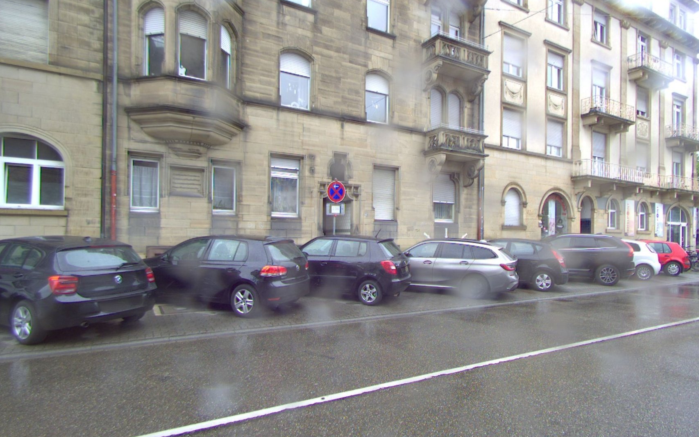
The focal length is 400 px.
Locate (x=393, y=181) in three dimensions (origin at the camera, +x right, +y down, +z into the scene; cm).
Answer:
(183, -148, 1676)

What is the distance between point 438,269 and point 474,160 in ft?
28.5

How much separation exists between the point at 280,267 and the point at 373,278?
2.31m

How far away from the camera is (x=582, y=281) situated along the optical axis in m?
13.3

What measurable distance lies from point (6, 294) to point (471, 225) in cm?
1677

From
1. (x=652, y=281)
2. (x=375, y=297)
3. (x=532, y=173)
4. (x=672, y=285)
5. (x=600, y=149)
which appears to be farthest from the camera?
(x=600, y=149)

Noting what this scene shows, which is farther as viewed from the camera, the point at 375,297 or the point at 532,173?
the point at 532,173

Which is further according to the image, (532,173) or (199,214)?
(532,173)

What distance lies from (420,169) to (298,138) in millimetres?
5652

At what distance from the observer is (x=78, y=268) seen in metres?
5.79

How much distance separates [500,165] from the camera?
775 inches

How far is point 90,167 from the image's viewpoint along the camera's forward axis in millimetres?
11550

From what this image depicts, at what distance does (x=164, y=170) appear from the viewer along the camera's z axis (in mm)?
12474

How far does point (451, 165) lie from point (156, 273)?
14.2 meters

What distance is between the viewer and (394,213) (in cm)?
1660

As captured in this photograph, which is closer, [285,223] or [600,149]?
[285,223]

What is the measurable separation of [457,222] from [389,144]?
190 inches

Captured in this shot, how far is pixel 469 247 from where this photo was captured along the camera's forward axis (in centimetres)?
1044

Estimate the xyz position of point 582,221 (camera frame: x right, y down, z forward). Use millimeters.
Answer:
(14107, 198, 23980)

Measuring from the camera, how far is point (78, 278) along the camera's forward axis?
5.82 metres

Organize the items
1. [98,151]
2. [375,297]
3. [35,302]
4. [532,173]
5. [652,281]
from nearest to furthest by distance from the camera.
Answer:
[35,302], [375,297], [98,151], [652,281], [532,173]

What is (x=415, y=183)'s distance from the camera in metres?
17.1

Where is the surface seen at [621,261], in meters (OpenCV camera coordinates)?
(9.17, 1.38, 13.23)
